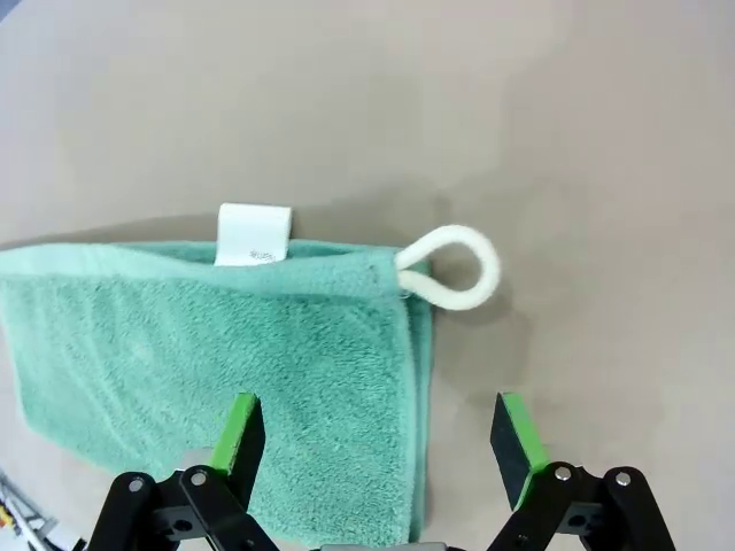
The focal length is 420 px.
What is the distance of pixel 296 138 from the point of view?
0.145 meters

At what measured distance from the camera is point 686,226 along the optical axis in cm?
11.5

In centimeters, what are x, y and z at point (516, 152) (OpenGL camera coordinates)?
(4.8, 4.2, -12.6)

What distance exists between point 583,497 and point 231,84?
0.179 m

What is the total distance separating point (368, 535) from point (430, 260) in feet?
0.471

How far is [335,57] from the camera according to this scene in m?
0.132

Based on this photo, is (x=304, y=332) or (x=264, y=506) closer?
(x=304, y=332)

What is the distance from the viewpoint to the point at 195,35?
0.467 ft

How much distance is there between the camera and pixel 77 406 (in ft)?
0.813

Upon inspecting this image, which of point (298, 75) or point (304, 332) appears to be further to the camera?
point (304, 332)

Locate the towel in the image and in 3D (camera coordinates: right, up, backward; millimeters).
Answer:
[229,356], at (-64, -34, -179)

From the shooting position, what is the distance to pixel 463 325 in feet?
0.494

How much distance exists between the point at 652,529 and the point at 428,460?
122 mm

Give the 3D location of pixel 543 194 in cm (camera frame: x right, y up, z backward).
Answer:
(5.7, 2.9, -12.8)

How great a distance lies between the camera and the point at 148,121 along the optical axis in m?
0.161

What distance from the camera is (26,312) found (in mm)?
246

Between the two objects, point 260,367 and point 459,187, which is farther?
point 260,367

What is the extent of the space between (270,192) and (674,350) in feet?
0.557
